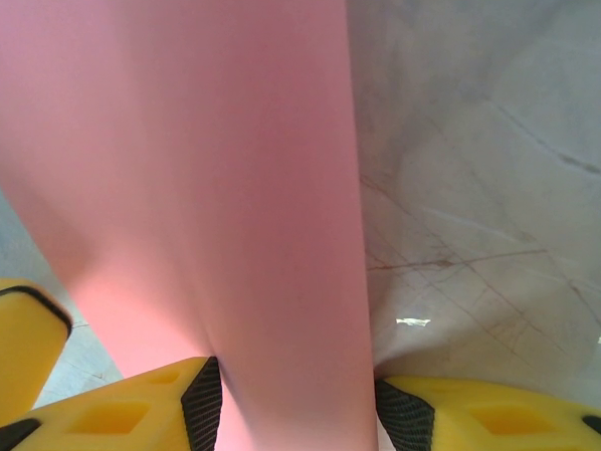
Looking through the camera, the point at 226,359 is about 9.2 centimetres away.
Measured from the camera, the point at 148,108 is 6.2 centimetres away.
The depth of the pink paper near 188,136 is 6.2 centimetres.
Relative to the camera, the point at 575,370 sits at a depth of 6.6 centimetres.
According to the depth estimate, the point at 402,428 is 8.3 centimetres from the camera.
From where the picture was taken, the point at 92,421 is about 6.7 centimetres away.
